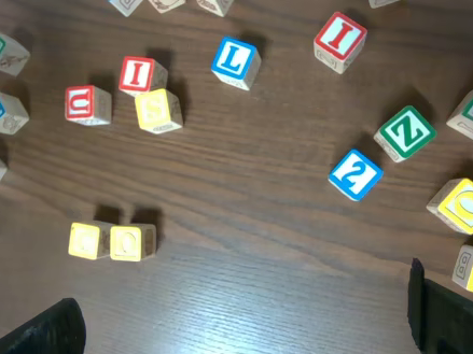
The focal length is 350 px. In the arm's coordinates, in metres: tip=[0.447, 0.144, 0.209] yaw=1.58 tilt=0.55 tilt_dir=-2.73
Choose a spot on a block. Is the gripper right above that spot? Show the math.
Block: pixel (403, 136)
Going straight down, the gripper lands at: (294, 249)
Offset right in the picture ≈ 0.083 m
Offset up in the picture ≈ 0.088 m
Picture right, in the arm's axes = (cos(yaw), sin(yaw)) = (cos(1.58), sin(1.58)) = (-0.009, 1.000)
Picture up, in the arm's axes = (-sin(yaw), cos(yaw)) = (-1.000, -0.009)
Move = offset right * picture right + offset up * picture up = 0.083 * (-0.009, 1.000) + 0.088 * (-1.000, -0.009) = (-0.089, 0.082) m
New position = tip + move = (0.447, 0.144) + (-0.089, 0.082) = (0.358, 0.226) m
Distance to move = sqrt((-0.089)^2 + 0.082^2) = 0.121 m
Lined up (within 0.02 m)? 0.121 >= 0.02, so no
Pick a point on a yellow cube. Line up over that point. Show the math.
Yellow cube: pixel (158, 108)
Going straight down, the gripper lands at: (294, 249)
Offset right in the picture ≈ -0.113 m
Offset up in the picture ≈ 0.122 m
Picture right, in the arm's axes = (cos(yaw), sin(yaw)) = (cos(1.58), sin(1.58)) = (-0.009, 1.000)
Picture up, in the arm's axes = (-sin(yaw), cos(yaw)) = (-1.000, -0.009)
Move = offset right * picture right + offset up * picture up = -0.113 * (-0.009, 1.000) + 0.122 * (-1.000, -0.009) = (-0.121, -0.114) m
New position = tip + move = (0.447, 0.144) + (-0.121, -0.114) = (0.326, 0.030) m
Distance to move = sqrt((-0.121)^2 + (-0.114)^2) = 0.166 m
Lined up already (within 0.02 m)? 0.166 >= 0.02, so no
